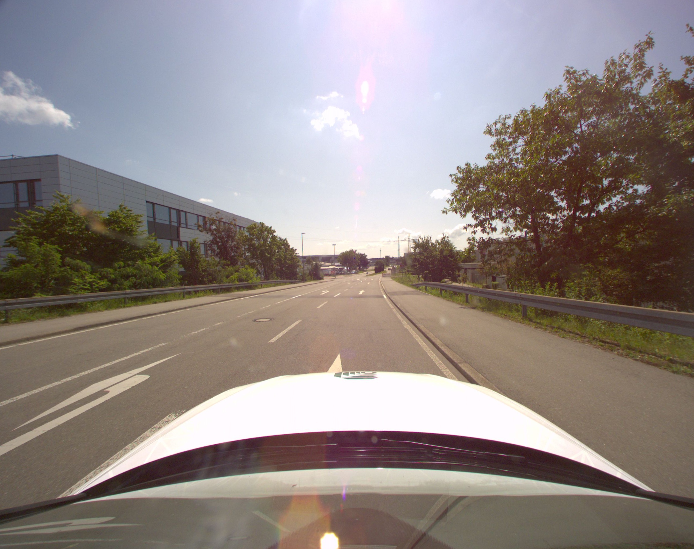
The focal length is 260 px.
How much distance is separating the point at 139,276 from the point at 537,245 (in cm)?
2046

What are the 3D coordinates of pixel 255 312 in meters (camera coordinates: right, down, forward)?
(-3.87, 1.57, 10.36)

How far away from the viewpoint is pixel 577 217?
11.1 metres

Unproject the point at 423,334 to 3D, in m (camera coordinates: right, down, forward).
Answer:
(1.75, 1.49, 6.34)

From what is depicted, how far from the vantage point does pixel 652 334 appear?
4.48 metres

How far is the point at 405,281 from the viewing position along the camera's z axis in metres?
31.1

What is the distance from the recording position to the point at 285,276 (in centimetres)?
4332

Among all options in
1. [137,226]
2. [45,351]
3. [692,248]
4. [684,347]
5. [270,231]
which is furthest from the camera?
[270,231]

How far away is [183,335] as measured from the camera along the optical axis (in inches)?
264

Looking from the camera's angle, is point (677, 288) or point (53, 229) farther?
point (53, 229)

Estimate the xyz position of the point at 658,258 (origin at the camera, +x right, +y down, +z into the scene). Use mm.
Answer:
(7371, -353, 6236)

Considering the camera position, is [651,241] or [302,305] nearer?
[651,241]

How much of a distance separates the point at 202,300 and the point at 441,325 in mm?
13705

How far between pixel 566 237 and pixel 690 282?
219 inches

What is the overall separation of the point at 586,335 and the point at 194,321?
10491mm

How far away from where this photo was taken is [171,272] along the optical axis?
16071 millimetres

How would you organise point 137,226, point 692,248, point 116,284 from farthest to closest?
1. point 137,226
2. point 116,284
3. point 692,248

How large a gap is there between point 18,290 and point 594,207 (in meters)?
25.0

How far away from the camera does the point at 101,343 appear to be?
5946mm

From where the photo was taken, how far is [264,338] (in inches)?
246

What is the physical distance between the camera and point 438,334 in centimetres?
592

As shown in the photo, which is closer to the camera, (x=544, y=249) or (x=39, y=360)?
(x=39, y=360)

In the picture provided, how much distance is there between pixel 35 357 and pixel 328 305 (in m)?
9.16
